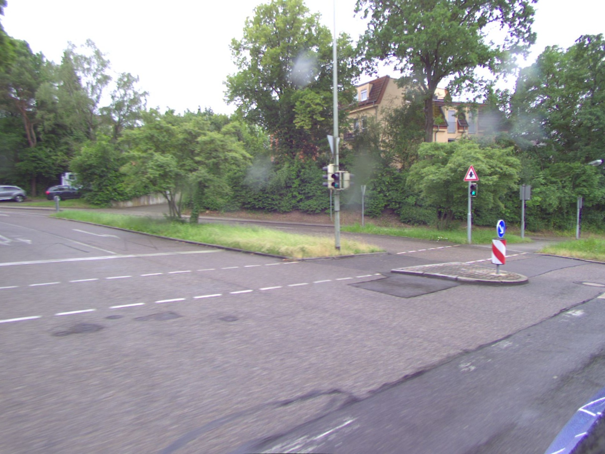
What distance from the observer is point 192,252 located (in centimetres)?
1255

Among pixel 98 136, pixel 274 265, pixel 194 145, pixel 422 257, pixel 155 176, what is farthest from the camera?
pixel 98 136

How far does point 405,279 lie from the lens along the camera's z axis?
875 centimetres

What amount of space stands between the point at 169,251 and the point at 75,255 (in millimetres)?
2794

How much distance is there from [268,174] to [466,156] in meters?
18.6

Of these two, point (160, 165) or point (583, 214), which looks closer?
point (160, 165)

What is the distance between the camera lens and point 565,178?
3164cm

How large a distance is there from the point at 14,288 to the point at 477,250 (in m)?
14.9

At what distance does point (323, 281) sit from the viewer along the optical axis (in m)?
8.24

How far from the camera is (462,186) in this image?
1963cm

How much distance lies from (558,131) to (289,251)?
3990cm

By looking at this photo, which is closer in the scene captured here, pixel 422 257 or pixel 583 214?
pixel 422 257

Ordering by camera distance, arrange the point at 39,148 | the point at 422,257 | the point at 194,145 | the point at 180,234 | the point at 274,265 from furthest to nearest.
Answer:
1. the point at 39,148
2. the point at 194,145
3. the point at 180,234
4. the point at 422,257
5. the point at 274,265

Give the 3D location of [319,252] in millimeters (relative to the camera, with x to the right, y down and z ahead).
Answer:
(568, 815, 12610)

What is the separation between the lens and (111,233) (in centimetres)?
1759

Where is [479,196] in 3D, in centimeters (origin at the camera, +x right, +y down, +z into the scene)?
(916, -153, 1976)

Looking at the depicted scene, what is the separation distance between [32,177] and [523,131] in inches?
2071

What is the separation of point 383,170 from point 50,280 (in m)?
28.5

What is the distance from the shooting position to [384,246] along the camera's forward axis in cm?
1596

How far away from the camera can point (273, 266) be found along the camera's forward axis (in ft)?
33.3

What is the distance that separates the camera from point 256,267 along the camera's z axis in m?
9.86

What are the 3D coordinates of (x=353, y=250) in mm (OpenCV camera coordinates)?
(1823, 810, 13659)

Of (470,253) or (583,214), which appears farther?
(583,214)
